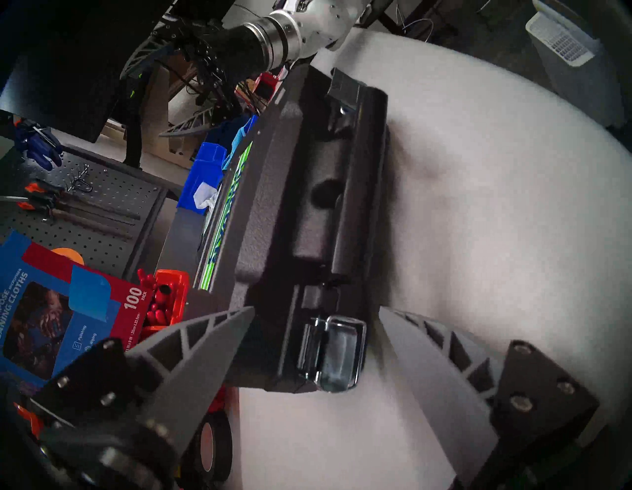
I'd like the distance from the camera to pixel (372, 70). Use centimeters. 31.3 centimeters.
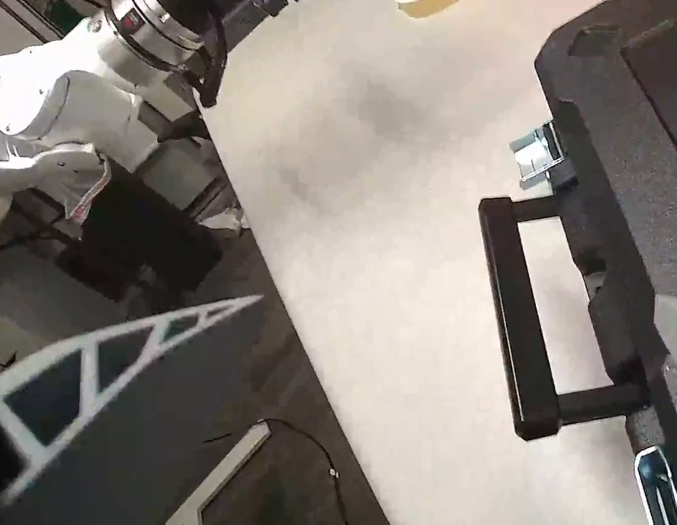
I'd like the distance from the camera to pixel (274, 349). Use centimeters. 203.3 centimeters.
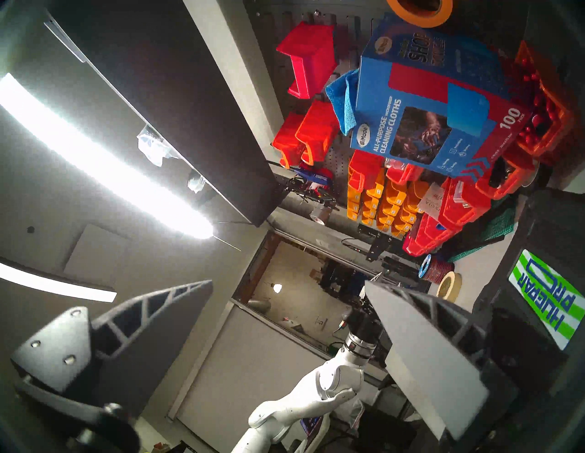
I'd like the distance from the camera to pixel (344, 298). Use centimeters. 471.3 centimeters.
